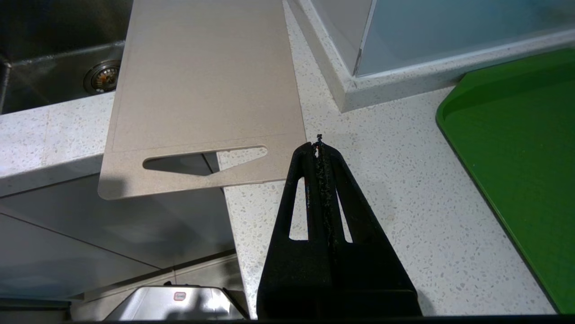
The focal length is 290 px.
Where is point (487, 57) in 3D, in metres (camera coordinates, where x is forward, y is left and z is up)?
(0.370, -0.259, 0.138)

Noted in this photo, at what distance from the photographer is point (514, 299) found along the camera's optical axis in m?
0.28

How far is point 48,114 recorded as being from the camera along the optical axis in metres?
0.38

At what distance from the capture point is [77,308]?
3.446 feet

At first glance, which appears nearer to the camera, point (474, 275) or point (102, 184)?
point (474, 275)

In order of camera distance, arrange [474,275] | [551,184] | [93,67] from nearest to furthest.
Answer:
[474,275], [551,184], [93,67]

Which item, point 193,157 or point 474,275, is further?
point 193,157

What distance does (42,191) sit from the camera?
38.9cm

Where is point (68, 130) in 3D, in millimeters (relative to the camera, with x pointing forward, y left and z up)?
(369, 282, 44)

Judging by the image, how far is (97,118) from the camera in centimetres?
37.9

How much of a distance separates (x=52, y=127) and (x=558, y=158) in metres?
0.63

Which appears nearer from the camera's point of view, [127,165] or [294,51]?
[127,165]

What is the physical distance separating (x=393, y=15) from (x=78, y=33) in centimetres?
77.5

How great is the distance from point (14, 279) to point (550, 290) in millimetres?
988

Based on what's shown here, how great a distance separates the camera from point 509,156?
0.35 meters

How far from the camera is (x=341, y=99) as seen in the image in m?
0.36

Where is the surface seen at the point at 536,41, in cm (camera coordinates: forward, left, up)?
(38.3, -33.3, 16.5)

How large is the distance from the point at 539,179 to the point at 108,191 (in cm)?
49.6

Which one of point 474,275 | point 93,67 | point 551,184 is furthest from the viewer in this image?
point 93,67

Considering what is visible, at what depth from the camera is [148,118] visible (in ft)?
1.21

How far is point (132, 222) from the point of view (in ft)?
1.87

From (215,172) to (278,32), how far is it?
22.7 centimetres

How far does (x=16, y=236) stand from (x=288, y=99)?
51.9 cm
